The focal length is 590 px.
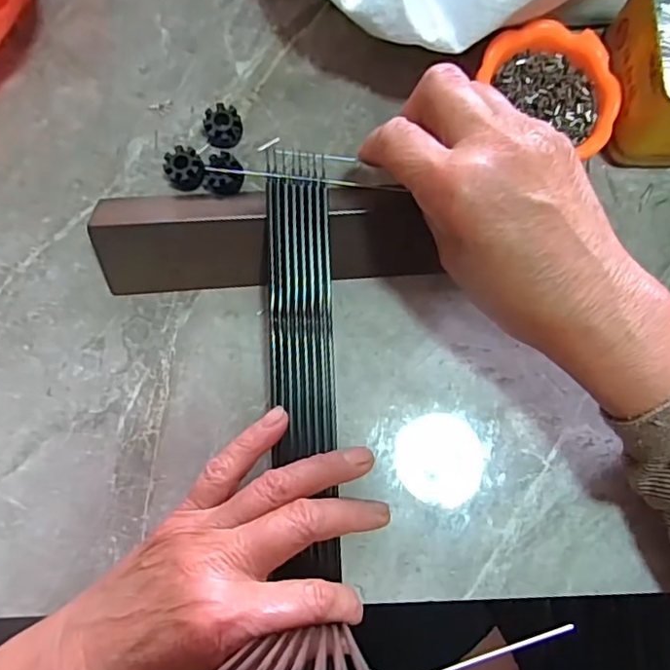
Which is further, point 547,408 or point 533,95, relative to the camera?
point 533,95

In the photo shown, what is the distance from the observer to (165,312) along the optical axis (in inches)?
12.47

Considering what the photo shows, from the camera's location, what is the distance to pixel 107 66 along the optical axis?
0.346 m

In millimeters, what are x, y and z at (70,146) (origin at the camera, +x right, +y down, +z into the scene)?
(-133, -93, 335)

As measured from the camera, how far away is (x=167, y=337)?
314 millimetres

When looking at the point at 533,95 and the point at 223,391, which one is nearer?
the point at 223,391

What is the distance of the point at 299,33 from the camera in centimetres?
35.5

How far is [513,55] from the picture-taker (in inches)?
13.31

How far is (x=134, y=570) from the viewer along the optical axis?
0.844 ft

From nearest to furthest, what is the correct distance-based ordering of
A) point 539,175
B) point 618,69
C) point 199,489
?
point 539,175 → point 199,489 → point 618,69

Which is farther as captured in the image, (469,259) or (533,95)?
(533,95)

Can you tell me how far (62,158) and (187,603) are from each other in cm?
23.5

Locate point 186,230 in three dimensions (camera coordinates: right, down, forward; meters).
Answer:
(-0.072, -0.049, 0.313)

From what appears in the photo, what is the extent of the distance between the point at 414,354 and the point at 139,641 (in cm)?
18.5

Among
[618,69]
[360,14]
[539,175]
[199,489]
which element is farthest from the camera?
[618,69]

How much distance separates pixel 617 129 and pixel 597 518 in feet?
0.701

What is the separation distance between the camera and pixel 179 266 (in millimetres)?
316

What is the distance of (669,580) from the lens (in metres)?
0.286

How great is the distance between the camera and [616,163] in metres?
0.340

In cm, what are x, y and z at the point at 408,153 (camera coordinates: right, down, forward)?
(3.1, -7.1, 24.8)

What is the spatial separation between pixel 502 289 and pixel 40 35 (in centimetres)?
27.9

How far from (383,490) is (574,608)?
81.4cm

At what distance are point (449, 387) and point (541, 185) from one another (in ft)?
0.386
